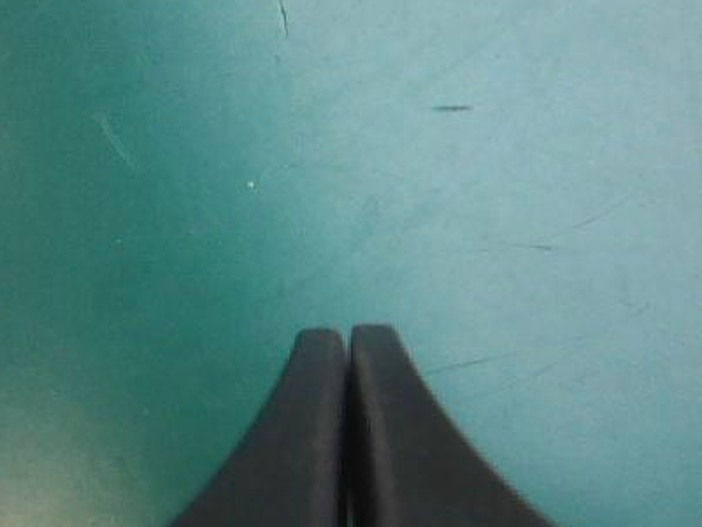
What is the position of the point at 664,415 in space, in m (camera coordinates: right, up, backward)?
(0.064, -0.031, -0.186)

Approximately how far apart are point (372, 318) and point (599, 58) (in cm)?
7.9

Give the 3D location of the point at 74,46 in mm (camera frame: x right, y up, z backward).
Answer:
(-63, 49, -194)

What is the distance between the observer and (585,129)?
19.4 centimetres

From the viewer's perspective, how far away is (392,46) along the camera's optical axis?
0.195 meters

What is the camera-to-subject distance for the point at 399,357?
107 millimetres

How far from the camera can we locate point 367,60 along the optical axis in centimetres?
19.5

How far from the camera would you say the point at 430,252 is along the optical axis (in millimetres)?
189

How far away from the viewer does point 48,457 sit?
7.16 inches

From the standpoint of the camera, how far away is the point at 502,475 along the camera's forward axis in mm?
183

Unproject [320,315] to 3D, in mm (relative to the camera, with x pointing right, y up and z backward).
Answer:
(-7, -11, -186)

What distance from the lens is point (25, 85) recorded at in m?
0.193

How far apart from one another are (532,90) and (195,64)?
3.03 inches

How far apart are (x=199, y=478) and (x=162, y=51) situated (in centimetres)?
9.3

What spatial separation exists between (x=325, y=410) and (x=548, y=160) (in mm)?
115

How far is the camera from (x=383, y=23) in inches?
7.73

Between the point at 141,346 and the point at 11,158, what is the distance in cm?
5.1

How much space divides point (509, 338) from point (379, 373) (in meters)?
0.090
